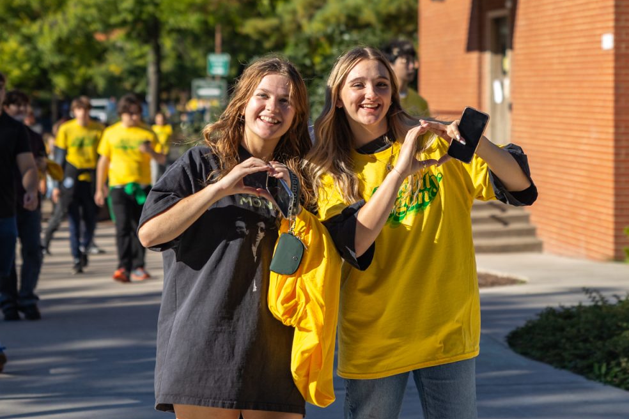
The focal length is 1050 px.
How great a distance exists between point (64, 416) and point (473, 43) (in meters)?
11.6

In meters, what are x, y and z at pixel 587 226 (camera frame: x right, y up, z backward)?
(3.22, -0.20, -12.35)

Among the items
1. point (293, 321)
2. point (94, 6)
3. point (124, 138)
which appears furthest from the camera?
point (94, 6)

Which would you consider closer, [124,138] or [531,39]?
[124,138]

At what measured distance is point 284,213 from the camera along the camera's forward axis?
314cm

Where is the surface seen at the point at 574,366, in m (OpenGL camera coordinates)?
(1.71, -1.03, -6.86)

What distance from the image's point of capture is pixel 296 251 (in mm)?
3095

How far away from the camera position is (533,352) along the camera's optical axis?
7235 mm

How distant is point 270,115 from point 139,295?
7078 millimetres

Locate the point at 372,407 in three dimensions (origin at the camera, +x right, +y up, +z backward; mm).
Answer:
(192, -655, -3471)

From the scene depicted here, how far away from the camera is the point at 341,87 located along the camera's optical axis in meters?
3.47

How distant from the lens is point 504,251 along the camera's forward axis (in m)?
13.2

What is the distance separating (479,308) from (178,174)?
1100 millimetres

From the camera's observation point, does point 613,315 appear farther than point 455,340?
Yes

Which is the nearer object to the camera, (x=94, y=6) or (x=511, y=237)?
(x=511, y=237)

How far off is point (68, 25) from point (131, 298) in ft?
84.7

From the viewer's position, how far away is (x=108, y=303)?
9645 mm

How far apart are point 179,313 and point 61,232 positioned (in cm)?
1458

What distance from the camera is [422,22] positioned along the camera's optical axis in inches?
723

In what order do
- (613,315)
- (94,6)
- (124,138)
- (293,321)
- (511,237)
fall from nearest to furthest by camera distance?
1. (293,321)
2. (613,315)
3. (124,138)
4. (511,237)
5. (94,6)

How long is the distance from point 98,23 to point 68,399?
28871mm

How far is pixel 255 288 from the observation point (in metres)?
3.19

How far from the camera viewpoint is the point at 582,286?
32.8ft
